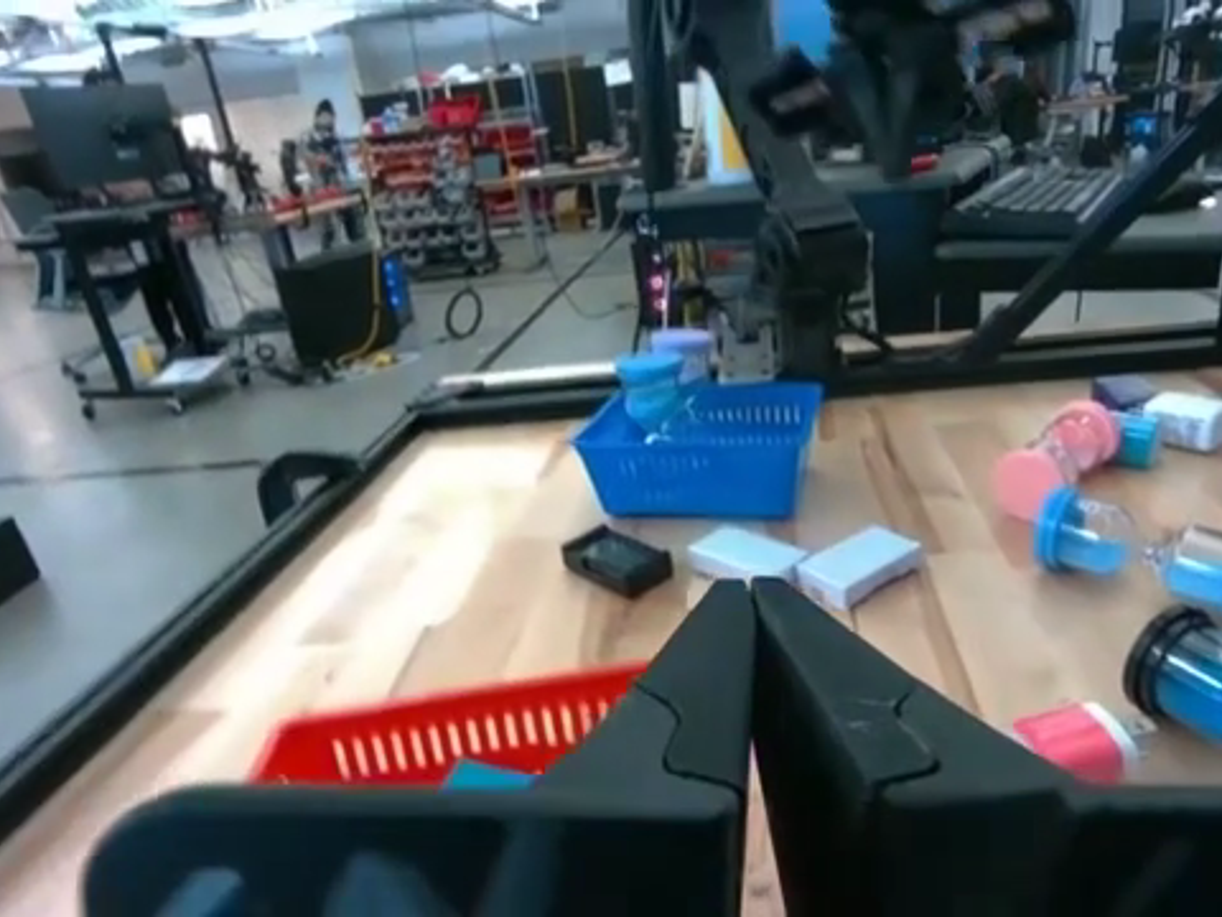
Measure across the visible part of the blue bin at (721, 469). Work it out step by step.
Actual size: about 14.6 cm
Edges: (576, 450), (805, 450)
Size in pixels = 805 - 576 = 229 px
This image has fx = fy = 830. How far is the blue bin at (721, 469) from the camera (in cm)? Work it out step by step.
Distance from the camera = focal length * actual size / size in pixels = 830 * 14.6 / 229 = 52.9 cm
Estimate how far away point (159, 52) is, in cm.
459.2
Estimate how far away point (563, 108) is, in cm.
513.0
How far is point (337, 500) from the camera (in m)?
0.61
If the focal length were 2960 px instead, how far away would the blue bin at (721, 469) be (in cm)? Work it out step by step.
Distance from the camera = focal length * actual size / size in pixels = 2960 * 14.6 / 229 = 188.7 cm
